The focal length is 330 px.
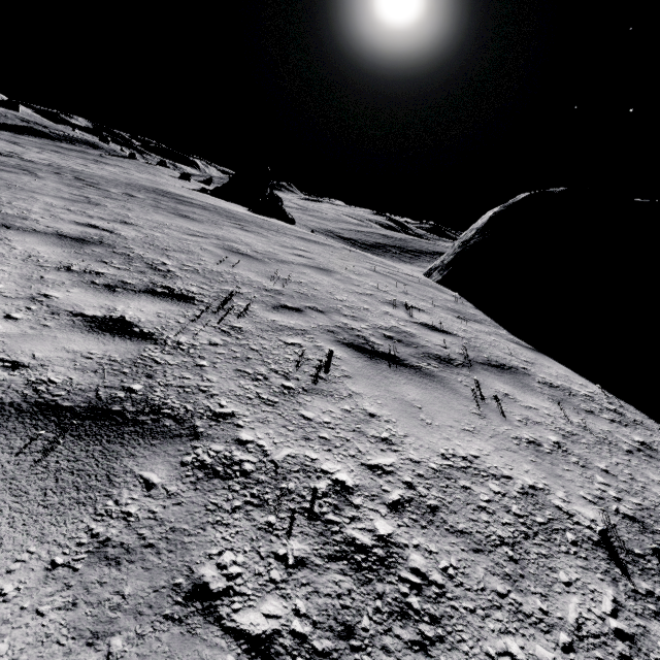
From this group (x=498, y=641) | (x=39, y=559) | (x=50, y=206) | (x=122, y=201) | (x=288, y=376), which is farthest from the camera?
(x=122, y=201)

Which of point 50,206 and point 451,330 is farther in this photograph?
point 50,206

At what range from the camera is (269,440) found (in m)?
1.79

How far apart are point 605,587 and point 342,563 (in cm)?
127

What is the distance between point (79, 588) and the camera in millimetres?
969

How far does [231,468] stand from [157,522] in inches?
14.8

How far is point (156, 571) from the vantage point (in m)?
1.06

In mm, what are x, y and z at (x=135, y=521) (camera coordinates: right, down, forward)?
(-703, 692, 1193)

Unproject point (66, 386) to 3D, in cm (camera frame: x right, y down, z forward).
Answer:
(-141, 30, 176)

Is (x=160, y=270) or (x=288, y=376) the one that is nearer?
(x=288, y=376)

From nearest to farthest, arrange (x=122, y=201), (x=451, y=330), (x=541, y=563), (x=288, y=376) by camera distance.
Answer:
(x=541, y=563), (x=288, y=376), (x=451, y=330), (x=122, y=201)

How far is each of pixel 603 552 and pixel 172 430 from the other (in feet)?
7.54

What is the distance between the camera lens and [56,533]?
3.57 feet

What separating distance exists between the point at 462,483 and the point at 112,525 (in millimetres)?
1697

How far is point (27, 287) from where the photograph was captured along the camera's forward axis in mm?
2768

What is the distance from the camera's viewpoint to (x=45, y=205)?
6.15 m

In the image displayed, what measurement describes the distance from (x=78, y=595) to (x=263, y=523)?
588mm

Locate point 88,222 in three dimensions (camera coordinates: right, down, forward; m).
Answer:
(-4.18, -1.86, 5.70)

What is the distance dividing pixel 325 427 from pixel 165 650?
1.25 meters

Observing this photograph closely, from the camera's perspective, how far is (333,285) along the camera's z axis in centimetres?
600

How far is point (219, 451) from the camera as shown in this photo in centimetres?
162

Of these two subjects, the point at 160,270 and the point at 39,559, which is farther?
the point at 160,270

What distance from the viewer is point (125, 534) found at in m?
1.14
